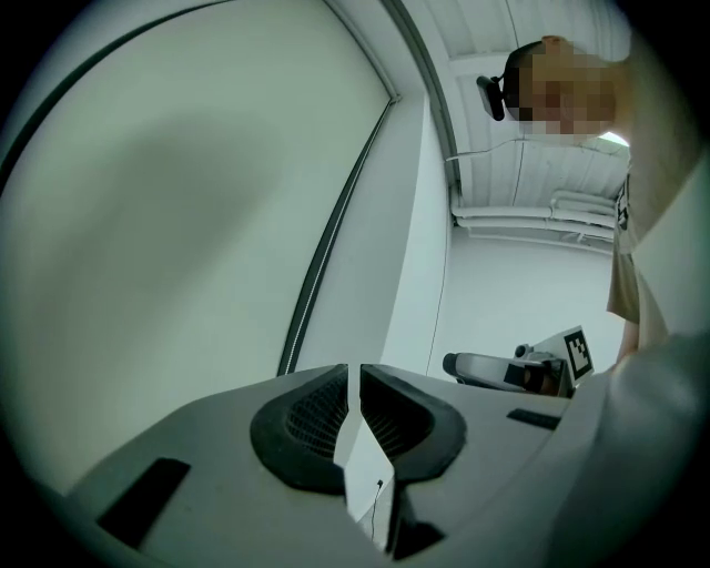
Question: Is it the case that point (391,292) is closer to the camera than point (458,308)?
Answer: yes

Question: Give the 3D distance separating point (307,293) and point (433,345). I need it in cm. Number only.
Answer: 87.8

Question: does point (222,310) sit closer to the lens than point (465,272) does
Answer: yes

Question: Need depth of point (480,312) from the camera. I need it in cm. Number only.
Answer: 143.7

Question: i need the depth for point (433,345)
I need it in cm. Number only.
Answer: 96.2

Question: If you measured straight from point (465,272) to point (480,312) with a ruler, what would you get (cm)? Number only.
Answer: 45.4

